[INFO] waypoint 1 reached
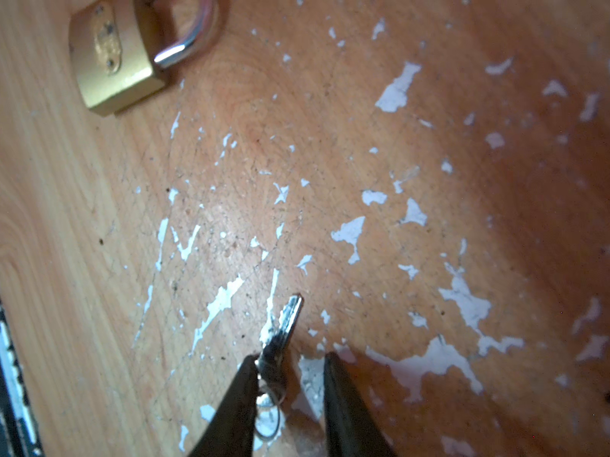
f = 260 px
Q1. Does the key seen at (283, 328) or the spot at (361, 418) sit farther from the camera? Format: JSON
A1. {"answer": "key seen at (283, 328)"}

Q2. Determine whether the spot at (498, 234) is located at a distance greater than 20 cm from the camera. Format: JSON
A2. {"answer": false}

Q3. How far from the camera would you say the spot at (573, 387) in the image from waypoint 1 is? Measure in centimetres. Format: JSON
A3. {"answer_cm": 8.7}

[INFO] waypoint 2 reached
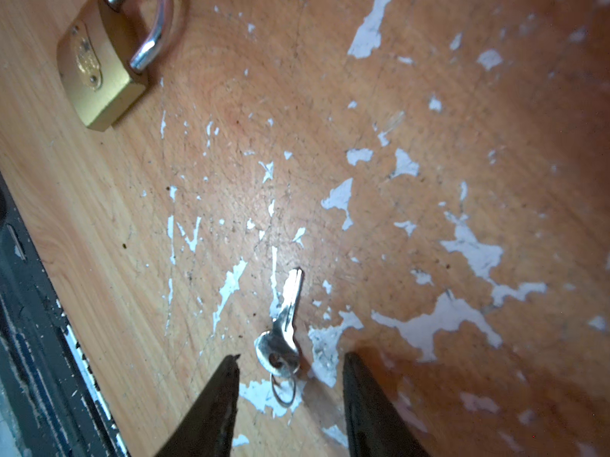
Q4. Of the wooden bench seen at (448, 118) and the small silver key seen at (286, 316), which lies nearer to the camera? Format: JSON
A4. {"answer": "wooden bench"}

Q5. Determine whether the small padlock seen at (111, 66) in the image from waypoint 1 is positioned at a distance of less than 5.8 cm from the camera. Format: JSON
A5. {"answer": false}

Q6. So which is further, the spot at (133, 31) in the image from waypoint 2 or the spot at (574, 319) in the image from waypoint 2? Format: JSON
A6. {"answer": "spot at (133, 31) in the image from waypoint 2"}

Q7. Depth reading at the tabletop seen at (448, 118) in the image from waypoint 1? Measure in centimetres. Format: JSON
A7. {"answer_cm": 9.5}

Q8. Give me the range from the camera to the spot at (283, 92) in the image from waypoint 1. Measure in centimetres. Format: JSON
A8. {"answer_cm": 10.8}

